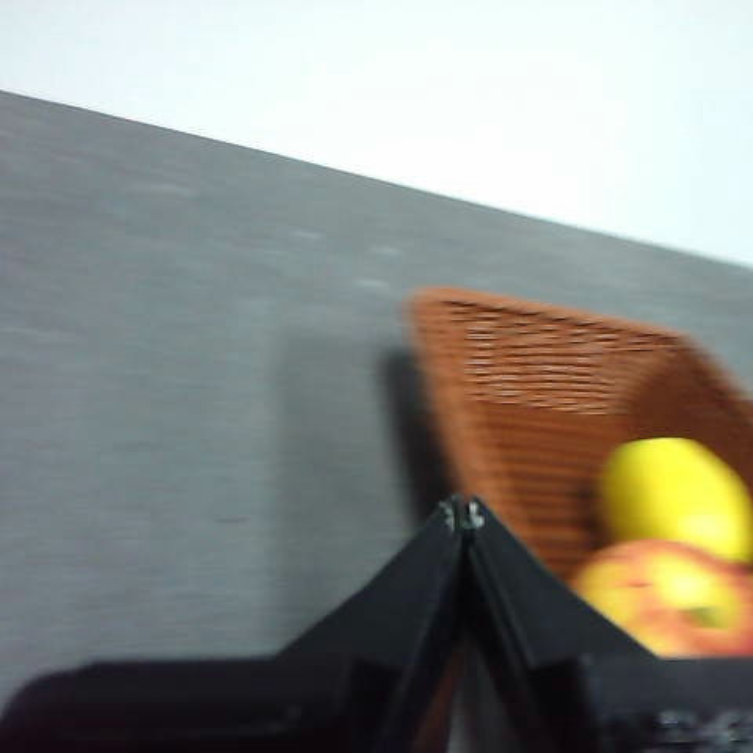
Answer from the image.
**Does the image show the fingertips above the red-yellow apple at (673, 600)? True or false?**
true

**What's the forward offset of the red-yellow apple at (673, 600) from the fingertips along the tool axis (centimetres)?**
about 6.5 centimetres

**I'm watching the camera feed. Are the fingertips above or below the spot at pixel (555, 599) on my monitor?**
above

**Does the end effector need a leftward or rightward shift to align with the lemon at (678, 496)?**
right

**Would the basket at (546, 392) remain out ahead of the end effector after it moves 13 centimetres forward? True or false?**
true

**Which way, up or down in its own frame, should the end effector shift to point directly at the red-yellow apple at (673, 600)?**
down

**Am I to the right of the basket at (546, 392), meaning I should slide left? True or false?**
false

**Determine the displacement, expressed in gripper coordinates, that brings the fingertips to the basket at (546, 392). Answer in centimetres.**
5.0 centimetres right, 8.6 centimetres down and 28.0 centimetres forward

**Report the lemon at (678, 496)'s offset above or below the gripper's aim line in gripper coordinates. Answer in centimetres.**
7.6 centimetres down

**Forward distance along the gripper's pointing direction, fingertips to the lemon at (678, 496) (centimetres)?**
about 14.1 centimetres

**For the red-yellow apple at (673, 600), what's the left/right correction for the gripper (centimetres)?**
6.4 centimetres right

